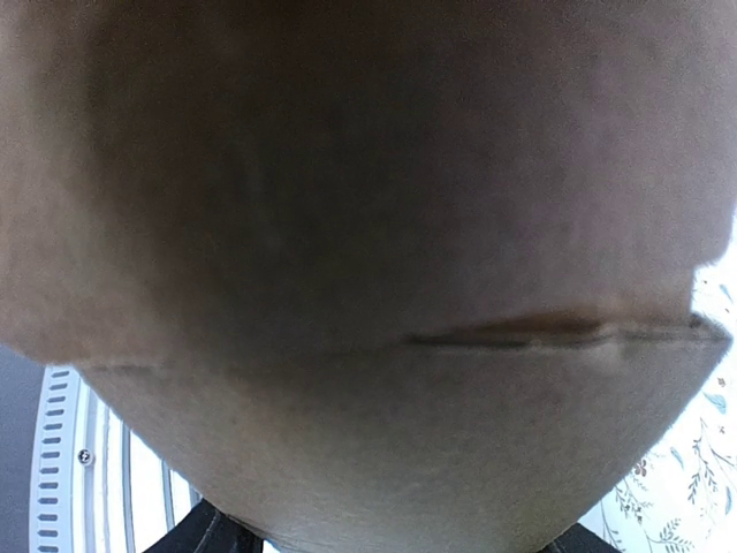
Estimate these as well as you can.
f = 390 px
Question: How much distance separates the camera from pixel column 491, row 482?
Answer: It's roughly 5 cm from the lens.

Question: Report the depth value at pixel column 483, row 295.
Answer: Roughly 4 cm.

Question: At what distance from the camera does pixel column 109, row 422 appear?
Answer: Pixel column 109, row 422 sits about 21 cm away.

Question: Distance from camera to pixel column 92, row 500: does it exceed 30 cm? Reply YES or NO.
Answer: NO.

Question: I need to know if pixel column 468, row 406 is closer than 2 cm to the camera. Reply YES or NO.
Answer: NO.

